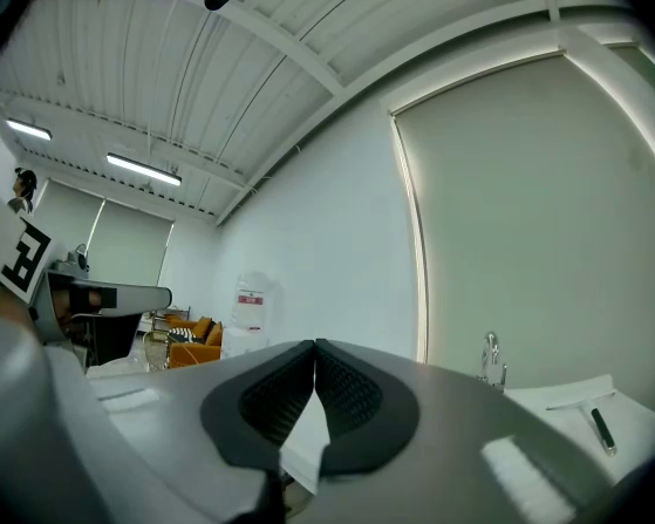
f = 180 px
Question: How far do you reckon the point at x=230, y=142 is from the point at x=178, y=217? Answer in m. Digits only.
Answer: 2.67

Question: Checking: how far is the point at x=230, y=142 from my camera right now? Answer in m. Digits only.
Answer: 1.74

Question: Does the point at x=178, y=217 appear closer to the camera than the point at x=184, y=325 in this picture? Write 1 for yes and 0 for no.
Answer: 0

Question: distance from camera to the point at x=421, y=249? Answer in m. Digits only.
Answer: 0.85

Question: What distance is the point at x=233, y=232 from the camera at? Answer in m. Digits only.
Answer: 2.88

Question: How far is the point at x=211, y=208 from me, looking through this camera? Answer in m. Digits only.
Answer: 3.36

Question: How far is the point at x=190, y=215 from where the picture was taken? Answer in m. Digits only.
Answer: 3.33

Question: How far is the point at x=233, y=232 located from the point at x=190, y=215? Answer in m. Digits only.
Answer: 1.65

